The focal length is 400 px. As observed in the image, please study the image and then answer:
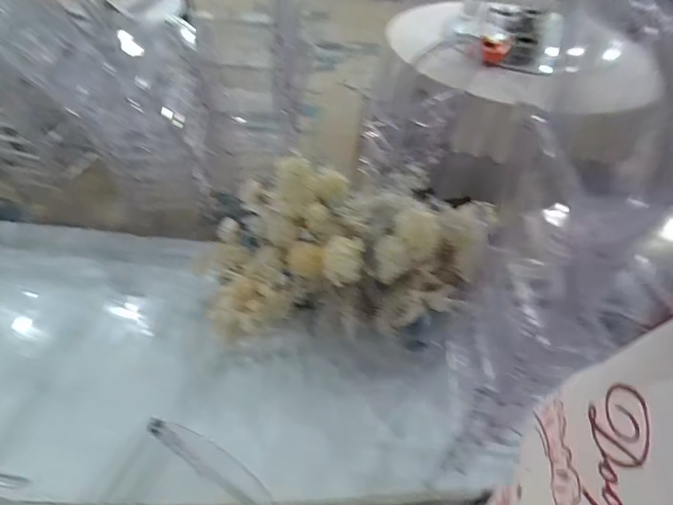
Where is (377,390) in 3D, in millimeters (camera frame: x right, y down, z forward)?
(145, 489, 1421)

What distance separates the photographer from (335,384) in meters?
1.444

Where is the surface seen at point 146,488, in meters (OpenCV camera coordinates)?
(-0.556, 0.692, 1.173)

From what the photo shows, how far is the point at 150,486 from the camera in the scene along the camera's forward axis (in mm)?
1176

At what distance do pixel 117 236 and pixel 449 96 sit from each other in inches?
69.60

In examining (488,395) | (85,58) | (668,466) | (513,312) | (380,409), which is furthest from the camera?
(85,58)

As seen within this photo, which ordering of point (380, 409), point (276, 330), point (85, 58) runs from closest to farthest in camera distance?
1. point (380, 409)
2. point (276, 330)
3. point (85, 58)

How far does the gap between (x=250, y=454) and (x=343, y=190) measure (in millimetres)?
958

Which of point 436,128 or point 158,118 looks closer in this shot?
point 158,118

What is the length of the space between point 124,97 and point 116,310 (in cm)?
100.3

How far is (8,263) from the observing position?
6.536 feet

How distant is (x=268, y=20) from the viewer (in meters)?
1.949

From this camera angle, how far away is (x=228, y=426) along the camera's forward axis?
127.3 centimetres

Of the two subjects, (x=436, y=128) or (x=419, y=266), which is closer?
(x=419, y=266)

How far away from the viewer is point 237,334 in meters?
1.500

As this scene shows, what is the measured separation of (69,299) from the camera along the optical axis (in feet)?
5.529

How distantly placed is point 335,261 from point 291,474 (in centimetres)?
66.6

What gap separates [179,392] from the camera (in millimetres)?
1378

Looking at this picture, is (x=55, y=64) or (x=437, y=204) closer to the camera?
(x=437, y=204)

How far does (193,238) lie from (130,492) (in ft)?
4.395

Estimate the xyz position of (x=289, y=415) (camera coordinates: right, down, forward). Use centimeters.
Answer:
(-16.0, 55.1, 135.3)

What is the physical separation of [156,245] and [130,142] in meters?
0.530

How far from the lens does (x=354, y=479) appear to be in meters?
1.232
